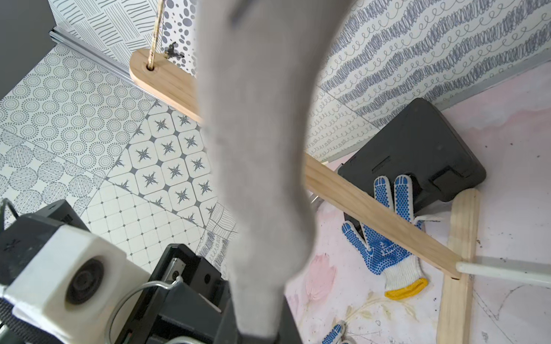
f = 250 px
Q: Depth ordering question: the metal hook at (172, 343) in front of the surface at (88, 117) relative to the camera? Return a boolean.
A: True
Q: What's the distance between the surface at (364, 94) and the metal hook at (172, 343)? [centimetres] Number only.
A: 59.3
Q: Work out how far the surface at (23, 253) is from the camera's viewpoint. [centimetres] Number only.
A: 8.8
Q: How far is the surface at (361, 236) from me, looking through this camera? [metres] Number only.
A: 0.492
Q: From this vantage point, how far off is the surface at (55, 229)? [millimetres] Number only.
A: 95
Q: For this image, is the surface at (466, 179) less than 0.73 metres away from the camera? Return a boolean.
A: True
